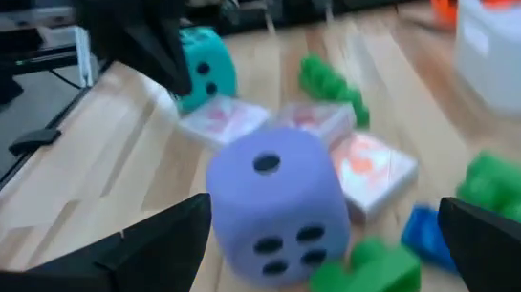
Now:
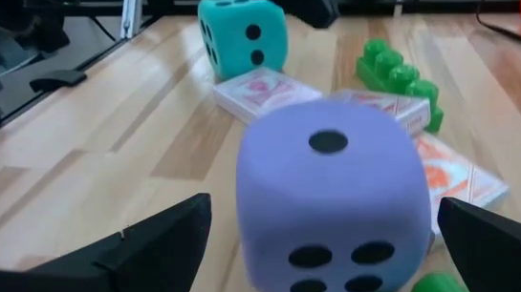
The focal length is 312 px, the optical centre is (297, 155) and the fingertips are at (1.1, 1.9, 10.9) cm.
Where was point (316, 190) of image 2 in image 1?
[262, 200]
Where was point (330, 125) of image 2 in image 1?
[267, 149]
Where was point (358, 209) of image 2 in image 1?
[292, 207]
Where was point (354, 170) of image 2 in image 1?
[287, 180]
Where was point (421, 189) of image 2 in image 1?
[334, 184]
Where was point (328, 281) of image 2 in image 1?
[287, 259]
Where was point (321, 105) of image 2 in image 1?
[262, 135]
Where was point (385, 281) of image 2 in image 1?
[328, 251]
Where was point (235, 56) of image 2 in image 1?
[192, 91]
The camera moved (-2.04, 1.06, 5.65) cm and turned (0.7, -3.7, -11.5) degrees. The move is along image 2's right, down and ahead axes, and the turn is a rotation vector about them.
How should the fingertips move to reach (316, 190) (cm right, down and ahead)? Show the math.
In image 1: (262, 200)
Lens distortion: small
With the camera's turn undone = (262, 200) rotated by (-0.7, 3.7, 11.5) degrees = (274, 198)
Parallax in x = 274 - 316 = -42 px
Pixels from centre = 274 - 297 = -23 px
Depth = (focal length * move right - pixels from centre * move ahead) / parallax = (312 * (-2.04) - (-23) * 5.65) / (-42) = (-636.48 - (-129.95)) / (-42) = -506.53 / (-42) = 12.1 cm
Right of the camera = (x - centre x) * depth / focal length = (316 - 297) * 12.1 / 312 = 0.7 cm
Down from the camera = (y - centre y) * depth / focal length = (190 - 155) * 12.1 / 312 = 1.4 cm
Offset = (right, down, depth) - fingertips = (0.7, 1.4, 12.1) - (1.1, 1.9, 10.9) = (-0.4, -0.5, 1.2) cm
If I closed now, would that point be between the fingertips? maybe
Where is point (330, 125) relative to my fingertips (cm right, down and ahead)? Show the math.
In image 1: (267, 149)
Lens distortion: small
With the camera's turn undone = (267, 149) rotated by (-0.7, 3.7, 11.5) degrees = (289, 149)
Parallax in x = 289 - 330 = -41 px
Pixels from centre = 289 - 297 = -8 px
Depth = (focal length * move right - pixels from centre * move ahead) / parallax = (312 * (-2.04) - (-8) * 5.65) / (-41) = (-636.48 - (-45.2)) / (-41) = -591.28 / (-41) = 14.4 cm
Right of the camera = (x - centre x) * depth / focal length = (330 - 297) * 14.4 / 312 = 1.5 cm
Down from the camera = (y - centre y) * depth / focal length = (125 - 155) * 14.4 / 312 = -1.4 cm
Offset = (right, down, depth) - fingertips = (1.5, -1.4, 14.4) - (1.1, 1.9, 10.9) = (0.4, -3.3, 3.5) cm
If I closed now, would that point be between the fingertips? no
